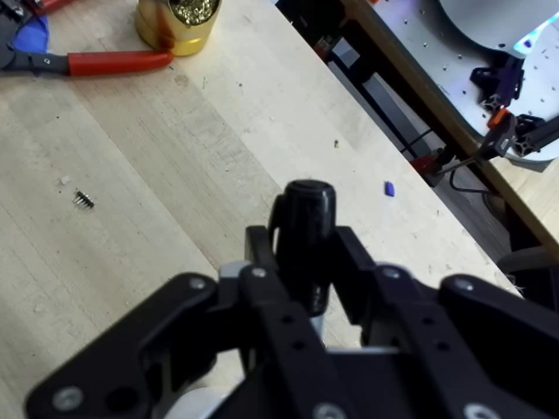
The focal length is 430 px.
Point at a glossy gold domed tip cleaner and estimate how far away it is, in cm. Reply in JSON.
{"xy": [175, 22], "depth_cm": 33.8}
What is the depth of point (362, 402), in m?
0.08
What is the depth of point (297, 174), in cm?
37.8
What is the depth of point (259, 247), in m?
0.15
